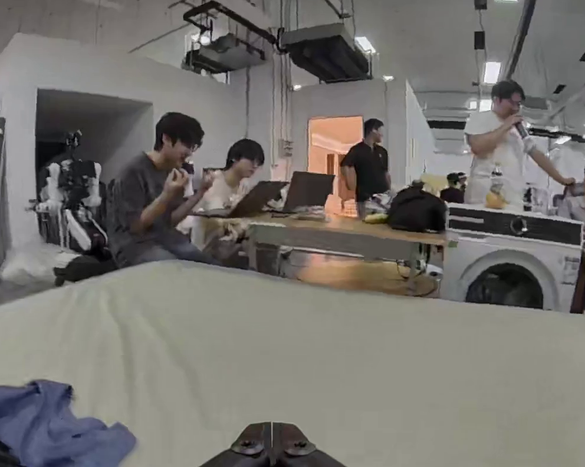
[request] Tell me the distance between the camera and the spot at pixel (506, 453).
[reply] 30.1 centimetres
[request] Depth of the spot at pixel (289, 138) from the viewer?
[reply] 667.7 centimetres
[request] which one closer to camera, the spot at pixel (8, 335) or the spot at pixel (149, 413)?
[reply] the spot at pixel (149, 413)
